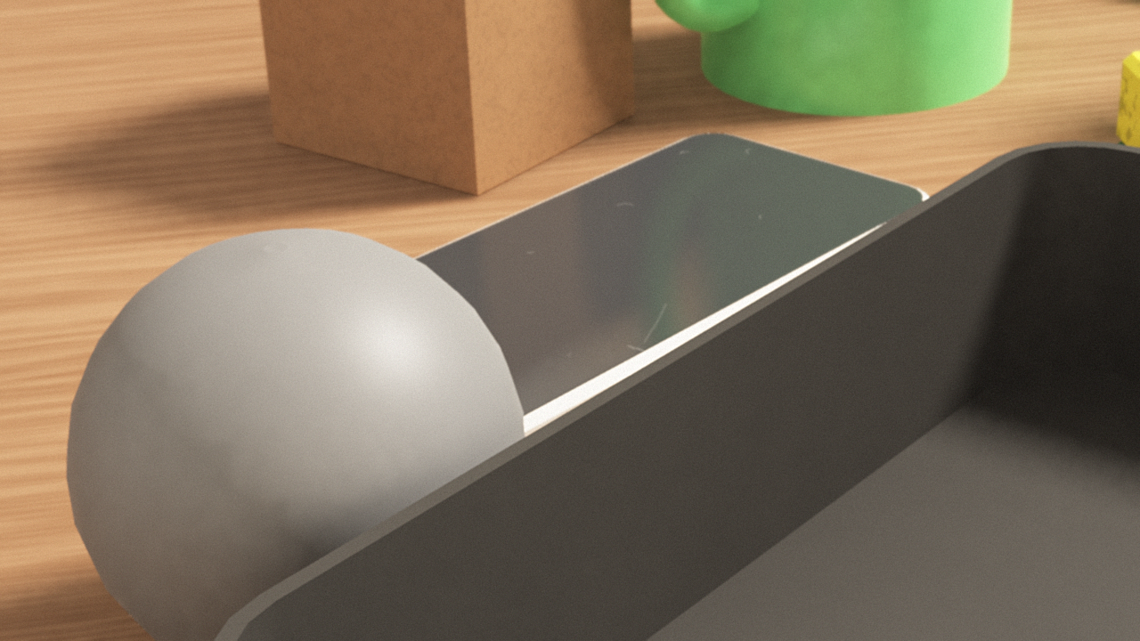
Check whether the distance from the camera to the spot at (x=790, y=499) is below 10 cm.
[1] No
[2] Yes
1
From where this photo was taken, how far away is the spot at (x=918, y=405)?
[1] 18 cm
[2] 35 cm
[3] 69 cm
2
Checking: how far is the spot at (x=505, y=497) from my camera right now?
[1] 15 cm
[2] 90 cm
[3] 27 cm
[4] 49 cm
3
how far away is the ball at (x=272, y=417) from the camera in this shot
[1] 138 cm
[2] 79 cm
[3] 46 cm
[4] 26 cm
4
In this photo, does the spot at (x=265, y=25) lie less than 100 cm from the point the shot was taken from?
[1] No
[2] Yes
2
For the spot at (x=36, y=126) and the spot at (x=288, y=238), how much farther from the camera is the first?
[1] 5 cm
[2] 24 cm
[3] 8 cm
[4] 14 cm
2
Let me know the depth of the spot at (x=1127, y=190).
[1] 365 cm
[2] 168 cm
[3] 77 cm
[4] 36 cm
4
